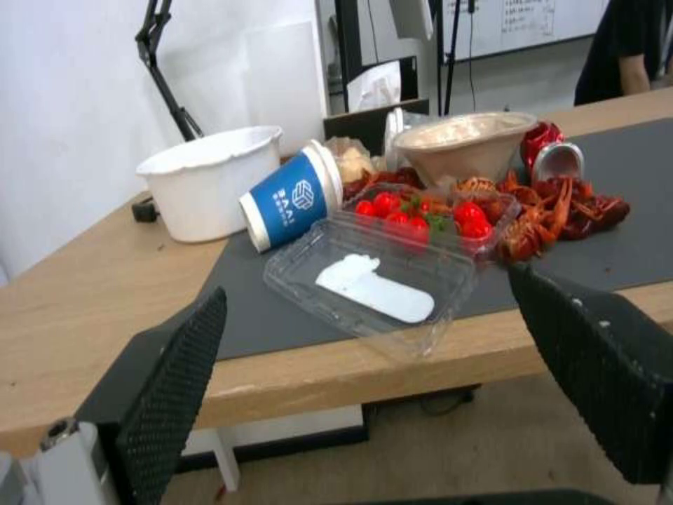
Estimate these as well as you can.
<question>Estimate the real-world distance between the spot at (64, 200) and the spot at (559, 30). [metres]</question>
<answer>about 3.003 metres</answer>
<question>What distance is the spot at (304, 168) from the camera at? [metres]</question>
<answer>about 0.413 metres</answer>
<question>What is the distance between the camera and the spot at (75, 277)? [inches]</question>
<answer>about 18.3 inches</answer>
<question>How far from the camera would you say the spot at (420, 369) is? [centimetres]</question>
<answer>about 23.5 centimetres</answer>
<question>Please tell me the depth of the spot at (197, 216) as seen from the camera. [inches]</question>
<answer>about 18.3 inches</answer>
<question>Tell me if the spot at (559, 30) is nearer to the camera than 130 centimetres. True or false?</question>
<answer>false</answer>
